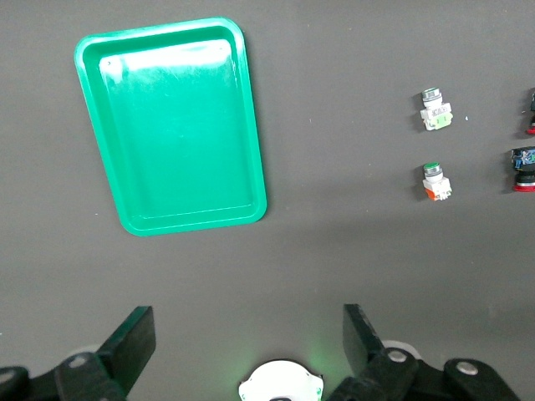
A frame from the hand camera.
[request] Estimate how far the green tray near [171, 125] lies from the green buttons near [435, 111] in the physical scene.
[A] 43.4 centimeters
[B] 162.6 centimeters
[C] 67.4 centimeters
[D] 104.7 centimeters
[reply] [A] 43.4 centimeters
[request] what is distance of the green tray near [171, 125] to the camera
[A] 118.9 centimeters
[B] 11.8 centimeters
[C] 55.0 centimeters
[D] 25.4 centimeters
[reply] [C] 55.0 centimeters
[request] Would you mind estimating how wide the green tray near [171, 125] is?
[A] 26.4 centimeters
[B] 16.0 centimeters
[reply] [A] 26.4 centimeters
